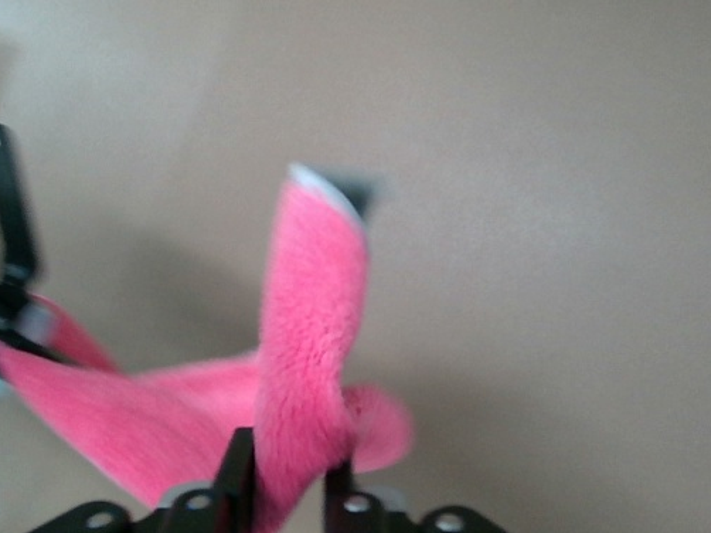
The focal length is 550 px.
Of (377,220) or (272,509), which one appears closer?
(272,509)

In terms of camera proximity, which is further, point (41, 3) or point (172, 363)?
point (41, 3)

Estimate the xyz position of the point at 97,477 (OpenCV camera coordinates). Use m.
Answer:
(-0.247, 0.201, 0.511)

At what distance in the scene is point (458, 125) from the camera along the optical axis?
1.426 ft

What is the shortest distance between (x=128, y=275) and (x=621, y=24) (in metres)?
0.470

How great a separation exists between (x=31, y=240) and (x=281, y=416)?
0.208 m

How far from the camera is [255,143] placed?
492 mm

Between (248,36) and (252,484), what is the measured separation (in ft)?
1.517

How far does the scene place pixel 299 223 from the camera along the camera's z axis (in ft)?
0.510

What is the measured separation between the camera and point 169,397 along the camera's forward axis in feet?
0.683

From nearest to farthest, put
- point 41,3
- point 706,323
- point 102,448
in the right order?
1. point 102,448
2. point 706,323
3. point 41,3

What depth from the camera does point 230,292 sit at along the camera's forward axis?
0.485m

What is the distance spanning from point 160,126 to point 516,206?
0.345m

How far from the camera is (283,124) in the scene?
1.591 feet

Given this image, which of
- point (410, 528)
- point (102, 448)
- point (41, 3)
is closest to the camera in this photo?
point (410, 528)

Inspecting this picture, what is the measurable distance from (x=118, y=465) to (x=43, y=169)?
0.500 meters

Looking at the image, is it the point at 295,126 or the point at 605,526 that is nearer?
the point at 605,526

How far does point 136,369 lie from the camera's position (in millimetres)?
508

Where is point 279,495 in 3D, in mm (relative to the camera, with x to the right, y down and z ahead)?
(-19, 57, 137)

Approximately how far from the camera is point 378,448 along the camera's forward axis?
19.1 centimetres

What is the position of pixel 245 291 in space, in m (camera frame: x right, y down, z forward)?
(-0.097, 0.022, 0.479)

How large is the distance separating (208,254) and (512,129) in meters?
0.280

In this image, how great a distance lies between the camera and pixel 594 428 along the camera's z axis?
0.382m
